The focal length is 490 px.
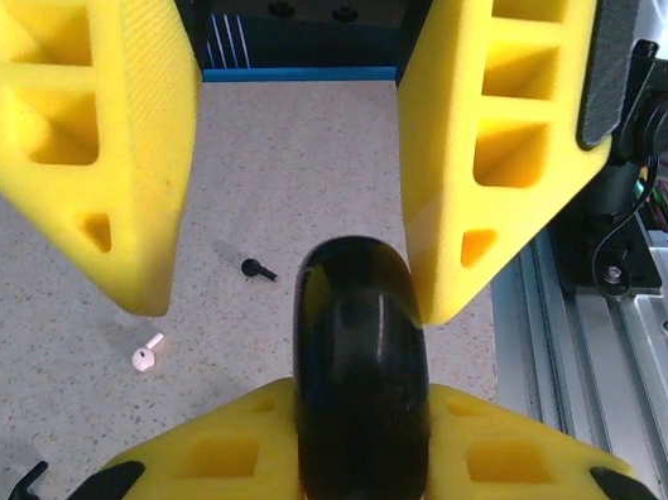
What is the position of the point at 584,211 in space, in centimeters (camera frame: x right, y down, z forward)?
(20.3, -3.1, 38.7)

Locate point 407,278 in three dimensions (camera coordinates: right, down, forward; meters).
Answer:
(0.011, 0.004, 0.074)

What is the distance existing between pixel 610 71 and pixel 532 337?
0.975 feet

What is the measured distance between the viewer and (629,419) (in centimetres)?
28.4

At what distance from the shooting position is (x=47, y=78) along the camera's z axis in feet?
0.21

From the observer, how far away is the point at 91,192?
2.66 inches

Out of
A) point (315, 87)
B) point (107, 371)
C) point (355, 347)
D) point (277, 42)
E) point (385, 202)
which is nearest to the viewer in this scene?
point (355, 347)

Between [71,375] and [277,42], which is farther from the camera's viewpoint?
[277,42]

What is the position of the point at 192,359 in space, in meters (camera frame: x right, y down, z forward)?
(-0.100, 0.077, 0.356)

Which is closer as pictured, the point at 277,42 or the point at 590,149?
the point at 590,149

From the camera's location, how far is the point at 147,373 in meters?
0.35

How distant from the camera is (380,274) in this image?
0.233ft

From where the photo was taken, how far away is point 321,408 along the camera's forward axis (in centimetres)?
6.4

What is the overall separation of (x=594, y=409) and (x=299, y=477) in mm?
283

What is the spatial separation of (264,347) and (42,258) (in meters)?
0.24

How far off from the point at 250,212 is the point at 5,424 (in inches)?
9.52

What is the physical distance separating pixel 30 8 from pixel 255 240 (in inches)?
14.81

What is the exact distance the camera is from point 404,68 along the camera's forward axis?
10.5 cm

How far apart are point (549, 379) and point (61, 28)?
12.70 inches

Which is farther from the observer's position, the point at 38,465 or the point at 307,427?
the point at 38,465

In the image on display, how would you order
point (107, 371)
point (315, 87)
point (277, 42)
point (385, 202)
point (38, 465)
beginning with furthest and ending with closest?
1. point (277, 42)
2. point (315, 87)
3. point (385, 202)
4. point (107, 371)
5. point (38, 465)

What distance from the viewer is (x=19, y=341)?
38.5 centimetres

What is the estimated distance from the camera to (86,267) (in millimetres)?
70
